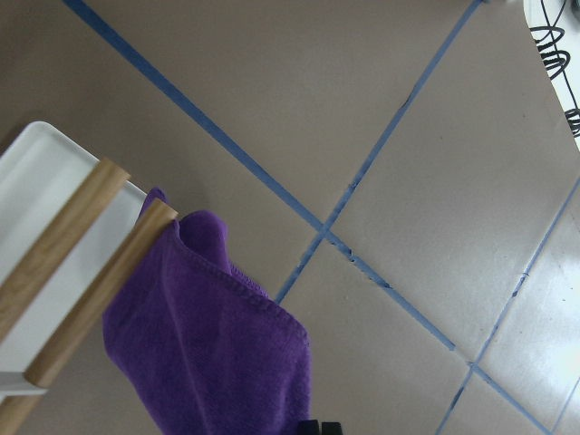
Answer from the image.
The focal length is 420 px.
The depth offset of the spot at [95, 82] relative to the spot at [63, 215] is 88 millimetres.
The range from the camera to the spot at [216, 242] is 324 millimetres.
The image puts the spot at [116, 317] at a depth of 276 millimetres.
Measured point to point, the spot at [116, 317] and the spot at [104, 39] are 197 millimetres apart.
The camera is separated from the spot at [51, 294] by 318 millimetres.
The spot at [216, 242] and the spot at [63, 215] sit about 124 millimetres from each other.
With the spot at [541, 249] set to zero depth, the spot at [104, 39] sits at -404 millimetres.
